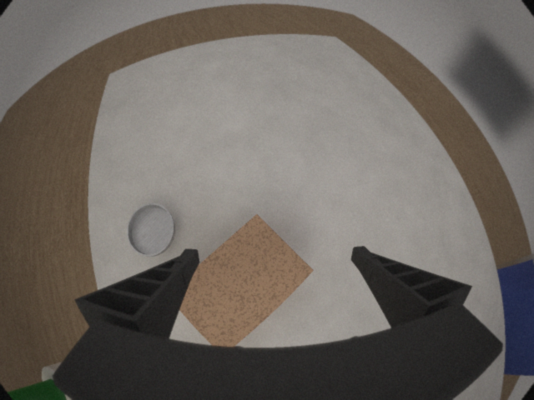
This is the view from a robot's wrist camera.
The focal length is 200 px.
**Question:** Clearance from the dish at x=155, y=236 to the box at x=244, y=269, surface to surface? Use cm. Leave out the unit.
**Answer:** 4.6

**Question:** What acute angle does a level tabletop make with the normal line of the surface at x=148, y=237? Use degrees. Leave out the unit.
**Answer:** 90

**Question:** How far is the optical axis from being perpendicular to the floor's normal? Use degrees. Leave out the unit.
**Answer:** 67

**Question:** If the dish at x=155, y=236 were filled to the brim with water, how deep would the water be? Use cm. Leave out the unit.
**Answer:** 0.9

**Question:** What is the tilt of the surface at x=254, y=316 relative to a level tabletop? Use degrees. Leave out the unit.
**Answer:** 0

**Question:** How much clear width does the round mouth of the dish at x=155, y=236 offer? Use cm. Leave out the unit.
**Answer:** 6.1

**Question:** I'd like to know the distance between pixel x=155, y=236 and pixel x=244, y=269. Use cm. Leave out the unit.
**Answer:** 12.2

